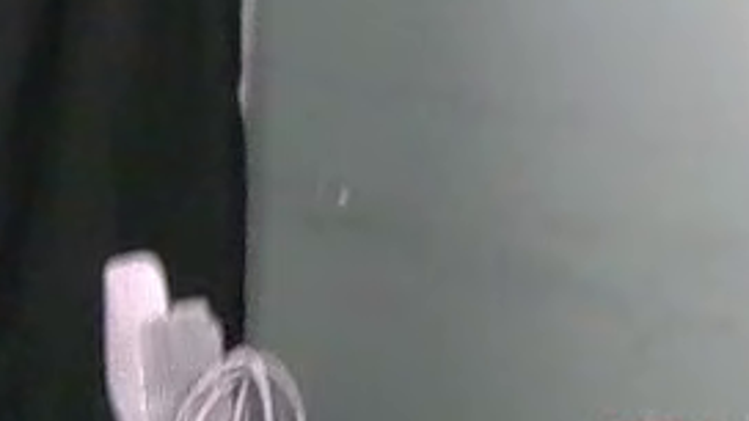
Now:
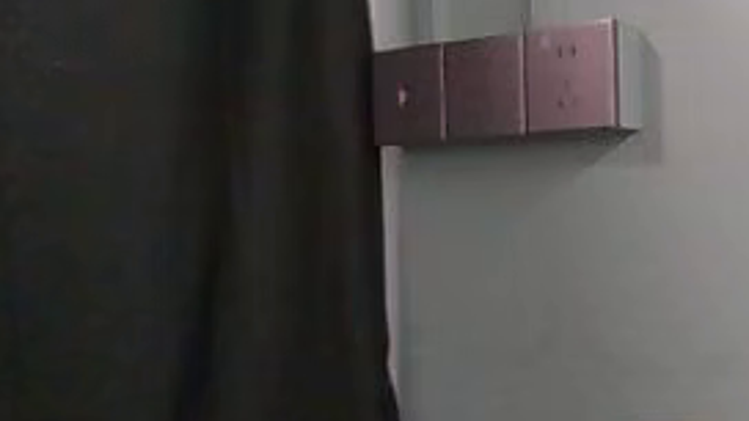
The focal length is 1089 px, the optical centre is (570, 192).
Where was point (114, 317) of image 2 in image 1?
out of view
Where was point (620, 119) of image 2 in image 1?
out of view
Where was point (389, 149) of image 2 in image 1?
out of view
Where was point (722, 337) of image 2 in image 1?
[577, 91]
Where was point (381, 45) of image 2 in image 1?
out of view
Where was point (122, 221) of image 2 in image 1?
out of view
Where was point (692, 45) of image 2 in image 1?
out of view
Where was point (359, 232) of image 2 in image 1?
out of view
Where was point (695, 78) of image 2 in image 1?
out of view
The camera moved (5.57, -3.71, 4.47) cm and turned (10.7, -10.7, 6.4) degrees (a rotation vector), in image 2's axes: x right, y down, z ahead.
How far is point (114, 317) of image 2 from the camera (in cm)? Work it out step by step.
In image 1: out of view, so can't triangulate
Depth ~ 88.8 cm
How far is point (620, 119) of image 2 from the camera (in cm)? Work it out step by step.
In image 1: out of view, so can't triangulate
Depth ~ 84.6 cm
